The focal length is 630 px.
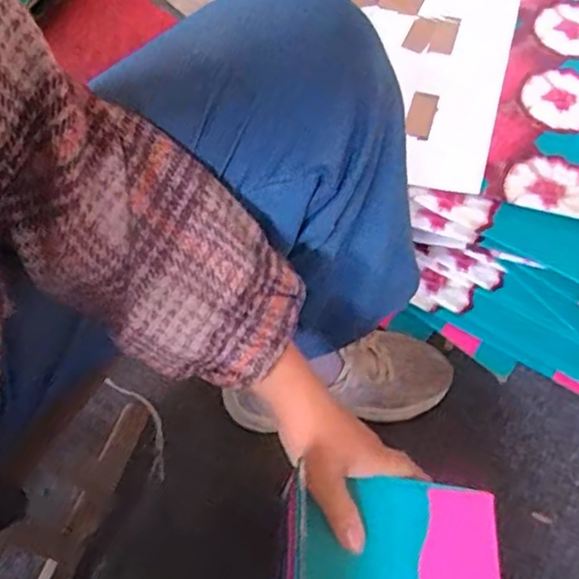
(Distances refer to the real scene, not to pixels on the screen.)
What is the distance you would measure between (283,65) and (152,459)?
48.8 cm

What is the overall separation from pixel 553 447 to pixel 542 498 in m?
0.06

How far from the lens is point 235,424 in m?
0.72

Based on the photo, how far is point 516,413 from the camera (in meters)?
0.76

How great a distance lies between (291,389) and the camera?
15.83 inches

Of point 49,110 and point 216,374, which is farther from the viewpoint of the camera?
point 216,374

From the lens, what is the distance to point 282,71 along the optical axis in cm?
36.6

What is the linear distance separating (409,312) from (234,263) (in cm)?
44.8

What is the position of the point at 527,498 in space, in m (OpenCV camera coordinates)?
(0.261, 0.228, 0.719)

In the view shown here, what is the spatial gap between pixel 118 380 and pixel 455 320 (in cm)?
40.0

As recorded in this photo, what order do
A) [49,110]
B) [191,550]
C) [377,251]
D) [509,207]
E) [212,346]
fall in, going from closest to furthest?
1. [49,110]
2. [212,346]
3. [377,251]
4. [509,207]
5. [191,550]

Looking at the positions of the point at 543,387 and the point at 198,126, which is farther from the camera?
the point at 543,387

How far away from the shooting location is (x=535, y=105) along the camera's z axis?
0.71 meters

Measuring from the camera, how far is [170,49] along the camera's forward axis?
15.02 inches

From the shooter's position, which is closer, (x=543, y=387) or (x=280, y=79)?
(x=280, y=79)

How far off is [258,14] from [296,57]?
0.04m

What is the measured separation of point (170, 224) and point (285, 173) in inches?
3.36

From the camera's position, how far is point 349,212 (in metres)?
0.45

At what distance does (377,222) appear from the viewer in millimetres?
490

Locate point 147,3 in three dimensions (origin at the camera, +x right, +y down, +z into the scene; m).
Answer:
(-0.230, -0.464, 0.982)

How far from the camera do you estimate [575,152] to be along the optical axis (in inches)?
26.28

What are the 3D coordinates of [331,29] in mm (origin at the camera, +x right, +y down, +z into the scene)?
(25, -153, 359)

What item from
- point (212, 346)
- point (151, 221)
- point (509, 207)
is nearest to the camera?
point (151, 221)
